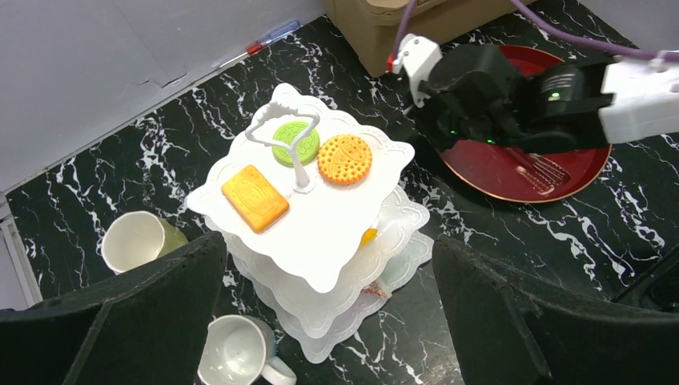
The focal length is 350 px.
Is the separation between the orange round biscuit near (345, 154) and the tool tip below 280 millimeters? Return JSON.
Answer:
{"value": true}
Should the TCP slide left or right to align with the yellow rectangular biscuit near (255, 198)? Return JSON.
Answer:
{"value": "left"}
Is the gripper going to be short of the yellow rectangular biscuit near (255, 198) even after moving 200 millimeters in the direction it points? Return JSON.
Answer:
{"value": false}
